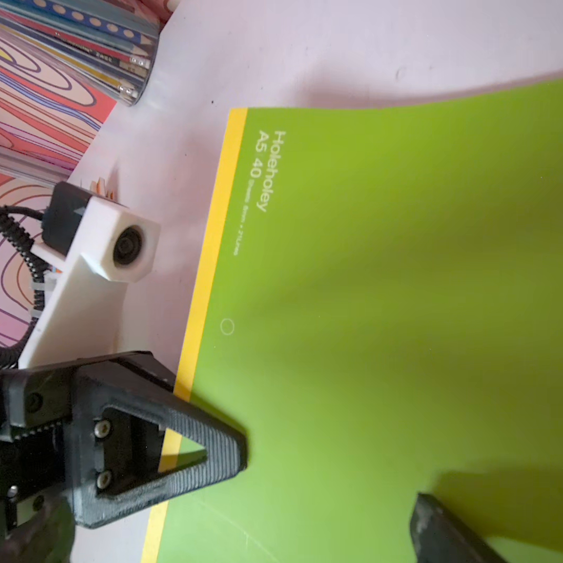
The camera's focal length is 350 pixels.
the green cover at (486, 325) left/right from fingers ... 6.1 cm right
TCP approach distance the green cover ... 2.0 cm
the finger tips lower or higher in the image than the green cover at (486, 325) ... lower
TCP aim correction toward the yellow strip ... 0.7 cm left, 9.1 cm up
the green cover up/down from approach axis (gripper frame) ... 4.4 cm up
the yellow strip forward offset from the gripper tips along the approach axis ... 11.9 cm
